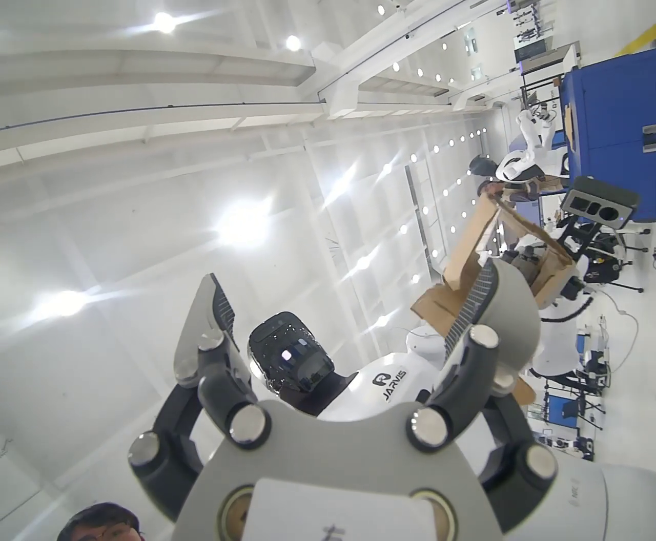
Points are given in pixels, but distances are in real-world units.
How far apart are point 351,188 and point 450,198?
324.6 cm

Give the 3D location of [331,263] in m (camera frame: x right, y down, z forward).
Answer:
(-0.041, 0.064, 4.333)

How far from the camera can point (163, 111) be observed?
8.534 feet

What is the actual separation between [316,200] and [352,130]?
1668 mm

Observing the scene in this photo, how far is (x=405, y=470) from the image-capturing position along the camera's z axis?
0.050 meters

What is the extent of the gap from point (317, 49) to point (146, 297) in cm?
437.5

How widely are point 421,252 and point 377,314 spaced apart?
1.934 metres

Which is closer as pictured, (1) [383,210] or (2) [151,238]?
(2) [151,238]

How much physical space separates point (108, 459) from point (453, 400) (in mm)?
4428

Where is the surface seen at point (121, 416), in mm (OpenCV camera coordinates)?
(-2582, 1895, 2727)

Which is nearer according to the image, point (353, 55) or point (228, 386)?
point (228, 386)

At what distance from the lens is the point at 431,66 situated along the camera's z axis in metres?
5.497

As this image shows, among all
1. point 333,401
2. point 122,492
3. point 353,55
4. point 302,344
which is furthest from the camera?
point 353,55

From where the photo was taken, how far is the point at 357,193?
471.1 centimetres

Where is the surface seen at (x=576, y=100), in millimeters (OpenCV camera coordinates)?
(976, -645, 927)

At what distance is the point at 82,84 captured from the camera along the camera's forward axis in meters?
2.181

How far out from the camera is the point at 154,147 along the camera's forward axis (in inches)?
114.06

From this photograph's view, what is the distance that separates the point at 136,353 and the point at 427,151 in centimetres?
677.8

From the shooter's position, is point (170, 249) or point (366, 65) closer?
point (170, 249)

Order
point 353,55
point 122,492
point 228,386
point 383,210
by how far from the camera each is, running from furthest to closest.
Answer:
point 383,210 → point 353,55 → point 122,492 → point 228,386

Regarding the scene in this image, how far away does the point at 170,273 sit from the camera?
3.062 m

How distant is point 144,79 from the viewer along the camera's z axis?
257.3cm

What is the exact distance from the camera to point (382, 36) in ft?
11.478
